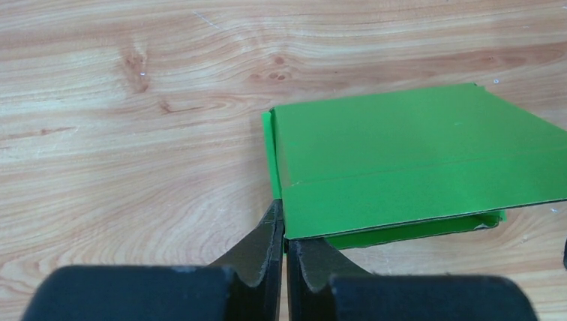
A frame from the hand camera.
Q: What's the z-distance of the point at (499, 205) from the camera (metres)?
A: 0.11 metres
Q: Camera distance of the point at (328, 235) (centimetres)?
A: 10 centimetres
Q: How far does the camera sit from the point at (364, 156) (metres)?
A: 0.13 metres
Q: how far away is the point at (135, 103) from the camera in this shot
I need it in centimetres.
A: 21 centimetres
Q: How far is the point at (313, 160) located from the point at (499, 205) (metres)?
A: 0.07 metres
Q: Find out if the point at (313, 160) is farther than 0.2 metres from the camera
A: no
